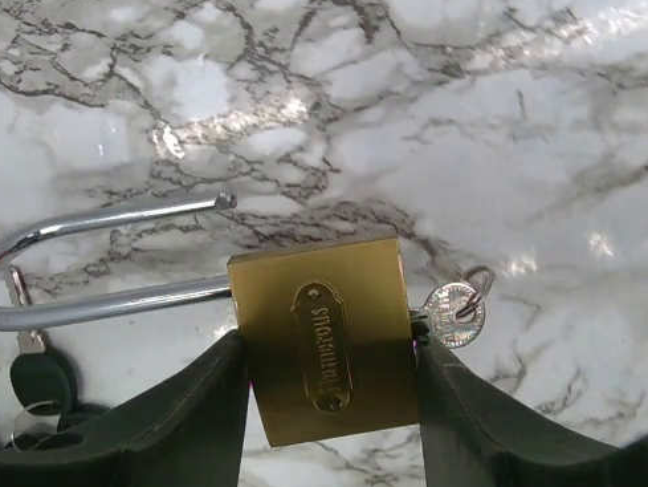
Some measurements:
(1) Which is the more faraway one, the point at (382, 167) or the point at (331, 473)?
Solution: point at (331, 473)
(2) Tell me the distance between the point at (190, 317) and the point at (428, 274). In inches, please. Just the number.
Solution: 3.8
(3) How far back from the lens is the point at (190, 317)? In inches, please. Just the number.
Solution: 8.3
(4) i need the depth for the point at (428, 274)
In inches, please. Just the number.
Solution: 8.0
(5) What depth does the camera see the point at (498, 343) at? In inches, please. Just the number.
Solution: 8.2
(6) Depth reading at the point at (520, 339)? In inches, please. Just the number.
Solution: 8.2
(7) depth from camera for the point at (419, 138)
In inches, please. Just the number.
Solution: 7.5
